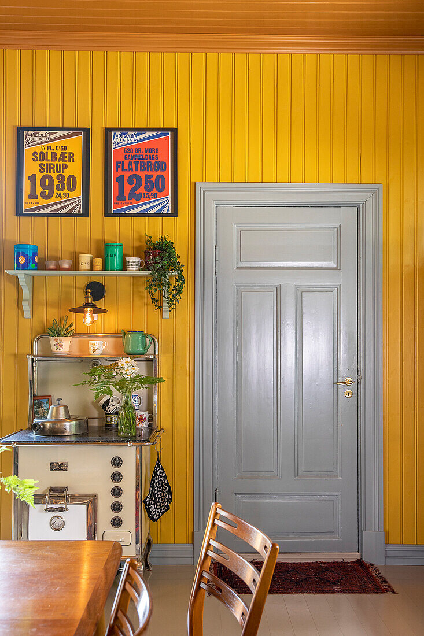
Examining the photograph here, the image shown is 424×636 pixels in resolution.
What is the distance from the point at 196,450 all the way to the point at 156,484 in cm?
36

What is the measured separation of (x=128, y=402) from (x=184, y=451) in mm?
595

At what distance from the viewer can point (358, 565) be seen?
10.2 feet

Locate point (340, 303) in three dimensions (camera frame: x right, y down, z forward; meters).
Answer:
(0.82, -0.09, 3.27)

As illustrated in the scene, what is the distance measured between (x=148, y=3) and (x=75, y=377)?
2.19 metres

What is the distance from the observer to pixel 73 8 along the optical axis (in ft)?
9.63

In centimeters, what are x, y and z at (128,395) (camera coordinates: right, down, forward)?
(-46, 42, 283)

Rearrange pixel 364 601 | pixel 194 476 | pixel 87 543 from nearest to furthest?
1. pixel 87 543
2. pixel 364 601
3. pixel 194 476

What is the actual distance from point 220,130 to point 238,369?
4.93ft

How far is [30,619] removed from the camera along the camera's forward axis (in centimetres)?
115

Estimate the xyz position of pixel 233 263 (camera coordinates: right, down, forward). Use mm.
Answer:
(134, -343, 3248)

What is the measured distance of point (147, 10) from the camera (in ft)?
9.64

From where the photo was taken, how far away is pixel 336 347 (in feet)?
10.7

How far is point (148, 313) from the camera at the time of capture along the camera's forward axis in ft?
10.6

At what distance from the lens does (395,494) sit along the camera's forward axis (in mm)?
3225

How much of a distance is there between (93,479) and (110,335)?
88 cm

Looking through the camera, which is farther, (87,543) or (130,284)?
(130,284)

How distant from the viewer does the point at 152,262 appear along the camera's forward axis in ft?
10.0

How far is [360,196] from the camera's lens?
3.25 m

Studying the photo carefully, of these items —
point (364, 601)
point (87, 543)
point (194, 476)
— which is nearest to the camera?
point (87, 543)

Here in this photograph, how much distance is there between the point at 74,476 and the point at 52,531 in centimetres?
28

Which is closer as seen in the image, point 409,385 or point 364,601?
point 364,601

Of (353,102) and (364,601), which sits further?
(353,102)
